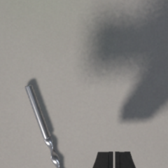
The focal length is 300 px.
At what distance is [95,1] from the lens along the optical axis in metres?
0.129

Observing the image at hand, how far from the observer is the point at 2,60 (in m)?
0.135

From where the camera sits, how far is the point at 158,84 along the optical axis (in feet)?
0.436

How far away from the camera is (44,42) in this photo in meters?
0.133

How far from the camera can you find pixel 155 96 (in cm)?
13.4

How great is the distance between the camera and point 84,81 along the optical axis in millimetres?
135

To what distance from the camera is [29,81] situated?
13.6 centimetres

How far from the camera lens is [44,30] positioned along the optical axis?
0.434 ft

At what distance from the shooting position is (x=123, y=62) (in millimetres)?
132
